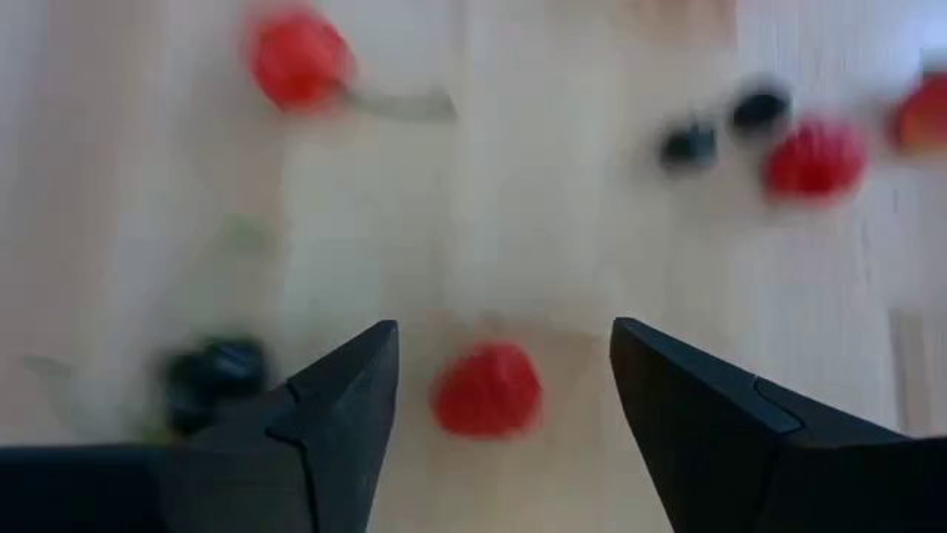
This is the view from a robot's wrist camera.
### Moving rightward in the image from the red berry at [486, 388], is the gripper heading away from or toward the dark berry at [215, 369]?
A) away from
B) toward
A

### When grasped by the same hand, would the red berry at [486, 388] stick out less far from the fingers than the dark berry at [215, 369]?
A) no
B) yes
A

### Suppose a life-size photo of the red berry at [486, 388] is scaled to the real-world size of the dark berry at [215, 369]. Does it get reduced?
A) no
B) yes
B

### Suppose a tracker confused the two and placed the red berry at [486, 388] at the dark berry at [215, 369]'s location. In the image, is its error toward the left or right?
A) left
B) right
A

